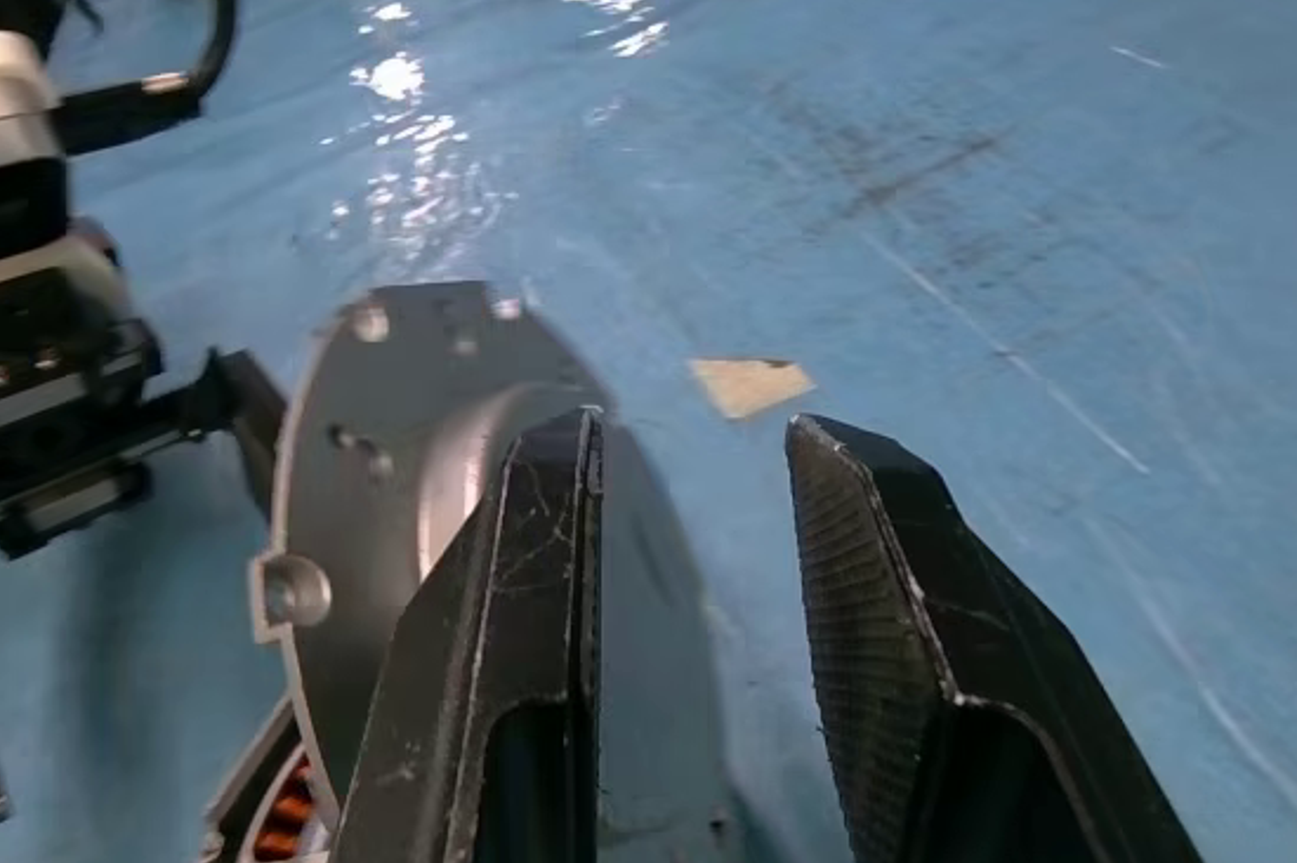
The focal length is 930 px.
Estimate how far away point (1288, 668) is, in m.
0.16
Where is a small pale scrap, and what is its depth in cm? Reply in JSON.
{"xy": [744, 387], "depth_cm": 25.1}
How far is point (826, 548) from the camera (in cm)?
8.7
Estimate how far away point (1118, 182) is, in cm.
26.7
